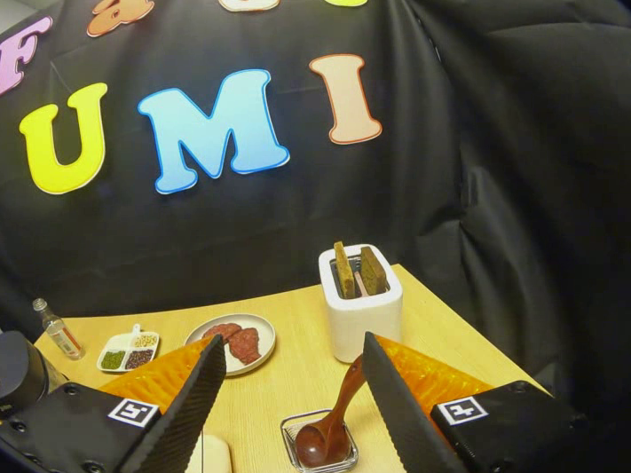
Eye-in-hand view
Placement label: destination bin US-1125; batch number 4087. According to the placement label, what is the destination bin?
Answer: US-1125
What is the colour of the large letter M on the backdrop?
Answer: Light blue
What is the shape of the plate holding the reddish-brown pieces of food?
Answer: Round
Would the point at column 194, row 262 be farther from the viewpoint than the point at column 376, row 425?
Answer: yep
Distance of the white toaster at pixel column 359, row 308 from the lens? In inches, please.
Answer: roughly 16.9in
How much distance separates the camera from the wooden table at pixel column 291, row 392? In inches, please.
Answer: roughly 17.4in
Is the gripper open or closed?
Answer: Open
